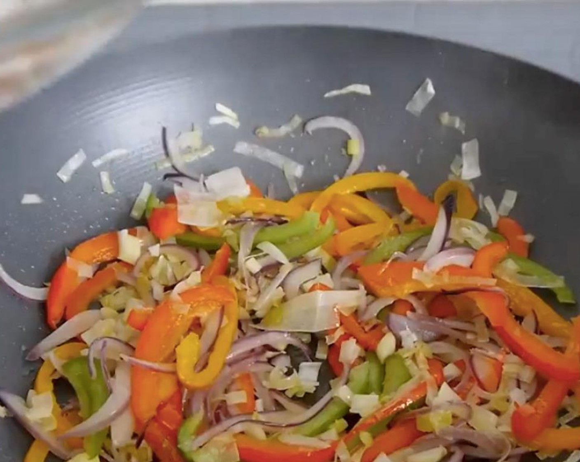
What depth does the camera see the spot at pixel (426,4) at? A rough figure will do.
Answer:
64 cm.
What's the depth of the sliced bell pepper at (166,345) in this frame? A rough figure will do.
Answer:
50 cm.
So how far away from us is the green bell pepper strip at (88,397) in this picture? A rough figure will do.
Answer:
50 cm.
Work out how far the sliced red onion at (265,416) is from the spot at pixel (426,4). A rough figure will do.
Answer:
25 cm.
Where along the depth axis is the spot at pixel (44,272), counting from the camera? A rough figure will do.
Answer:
54 cm.
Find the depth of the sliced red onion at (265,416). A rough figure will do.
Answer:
50 cm.
